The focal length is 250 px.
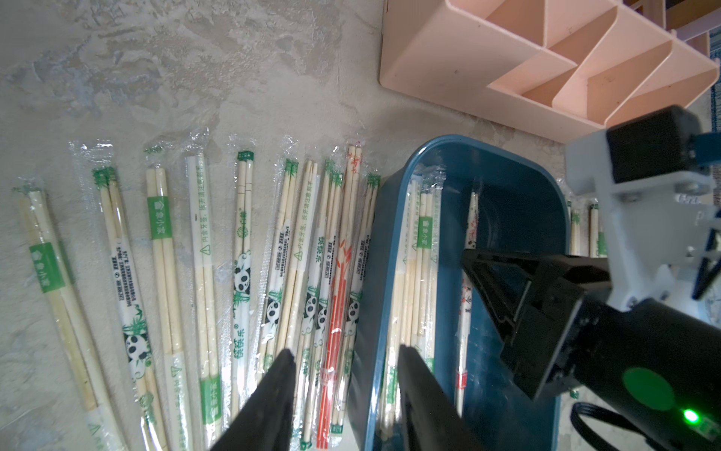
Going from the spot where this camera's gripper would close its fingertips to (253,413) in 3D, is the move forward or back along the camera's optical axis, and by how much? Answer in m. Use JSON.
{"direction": "back", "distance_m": 0.030}

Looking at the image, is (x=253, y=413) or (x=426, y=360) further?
(x=426, y=360)

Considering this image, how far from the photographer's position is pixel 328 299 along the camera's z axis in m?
0.21

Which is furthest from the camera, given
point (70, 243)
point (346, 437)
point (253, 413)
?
point (346, 437)

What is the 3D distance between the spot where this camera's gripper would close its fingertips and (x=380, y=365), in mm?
65

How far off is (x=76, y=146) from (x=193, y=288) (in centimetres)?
11.3

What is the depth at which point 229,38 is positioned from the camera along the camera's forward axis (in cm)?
19.7

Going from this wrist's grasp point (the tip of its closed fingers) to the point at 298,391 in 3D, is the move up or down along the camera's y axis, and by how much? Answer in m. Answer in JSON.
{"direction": "down", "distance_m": 0.072}

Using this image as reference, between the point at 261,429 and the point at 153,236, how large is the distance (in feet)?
0.53

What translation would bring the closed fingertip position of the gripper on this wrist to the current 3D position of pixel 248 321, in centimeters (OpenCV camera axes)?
(-7.6, 2.0, 9.1)

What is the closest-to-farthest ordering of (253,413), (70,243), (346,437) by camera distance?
(253,413) → (70,243) → (346,437)

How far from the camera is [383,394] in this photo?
20.4 cm

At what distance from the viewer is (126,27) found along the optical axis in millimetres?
176

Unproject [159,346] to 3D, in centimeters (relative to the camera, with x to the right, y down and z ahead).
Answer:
(-13.1, 8.1, 17.2)

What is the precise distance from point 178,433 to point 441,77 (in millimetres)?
311

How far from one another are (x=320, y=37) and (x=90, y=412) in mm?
299

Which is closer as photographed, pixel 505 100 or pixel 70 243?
pixel 70 243

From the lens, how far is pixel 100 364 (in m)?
0.16

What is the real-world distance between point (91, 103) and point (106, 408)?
7.26 inches

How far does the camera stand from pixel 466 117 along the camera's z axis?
0.26 metres

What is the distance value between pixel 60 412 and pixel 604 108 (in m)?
0.50

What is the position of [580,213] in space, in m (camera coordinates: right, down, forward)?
(0.276, -0.007, 0.301)

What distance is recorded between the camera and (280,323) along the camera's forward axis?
7.67 inches

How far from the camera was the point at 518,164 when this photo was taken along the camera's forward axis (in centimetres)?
19.6

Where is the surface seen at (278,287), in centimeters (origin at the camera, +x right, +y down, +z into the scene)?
(-5.5, 4.9, 19.4)

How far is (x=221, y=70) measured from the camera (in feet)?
0.64

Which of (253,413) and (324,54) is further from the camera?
(324,54)
